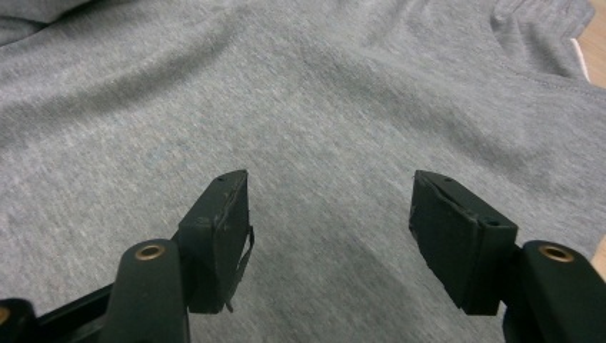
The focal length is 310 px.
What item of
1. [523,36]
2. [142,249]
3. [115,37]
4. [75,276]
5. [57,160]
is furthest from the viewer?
[523,36]

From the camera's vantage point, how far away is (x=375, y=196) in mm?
134

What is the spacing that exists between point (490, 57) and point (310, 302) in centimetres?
17.4

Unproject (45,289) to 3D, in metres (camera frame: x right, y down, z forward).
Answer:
(-0.087, 0.040, 0.104)

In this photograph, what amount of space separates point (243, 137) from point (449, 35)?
14.8 centimetres

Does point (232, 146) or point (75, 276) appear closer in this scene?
point (75, 276)

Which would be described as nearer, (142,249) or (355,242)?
(142,249)

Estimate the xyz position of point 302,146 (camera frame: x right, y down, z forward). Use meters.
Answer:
(0.000, -0.011, 0.142)

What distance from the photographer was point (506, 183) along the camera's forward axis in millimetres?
143

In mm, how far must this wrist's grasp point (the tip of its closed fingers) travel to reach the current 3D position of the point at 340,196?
21

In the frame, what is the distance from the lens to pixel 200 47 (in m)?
0.163

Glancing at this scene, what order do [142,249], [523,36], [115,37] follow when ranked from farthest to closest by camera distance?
[523,36] > [115,37] > [142,249]

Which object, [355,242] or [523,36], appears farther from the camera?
[523,36]

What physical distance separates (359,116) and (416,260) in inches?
2.83

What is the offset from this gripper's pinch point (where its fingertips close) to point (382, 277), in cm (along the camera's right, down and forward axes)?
(2.1, 3.4, 0.5)

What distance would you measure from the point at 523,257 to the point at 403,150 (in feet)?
0.289

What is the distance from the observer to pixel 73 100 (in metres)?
0.142

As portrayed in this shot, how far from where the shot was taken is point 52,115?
0.138 metres

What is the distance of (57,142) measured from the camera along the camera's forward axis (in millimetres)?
132

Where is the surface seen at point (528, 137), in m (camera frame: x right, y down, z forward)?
(0.107, -0.016, 0.146)

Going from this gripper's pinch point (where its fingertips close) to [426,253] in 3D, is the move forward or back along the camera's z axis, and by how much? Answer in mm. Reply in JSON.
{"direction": "back", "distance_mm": 23}

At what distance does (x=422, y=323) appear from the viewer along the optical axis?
11.1 cm

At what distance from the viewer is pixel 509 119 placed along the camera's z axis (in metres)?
0.152

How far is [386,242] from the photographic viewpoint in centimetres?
12.4

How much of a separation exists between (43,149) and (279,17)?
12.8cm

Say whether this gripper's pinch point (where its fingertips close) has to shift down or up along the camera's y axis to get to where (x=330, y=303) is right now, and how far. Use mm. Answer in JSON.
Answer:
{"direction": "down", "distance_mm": 41}
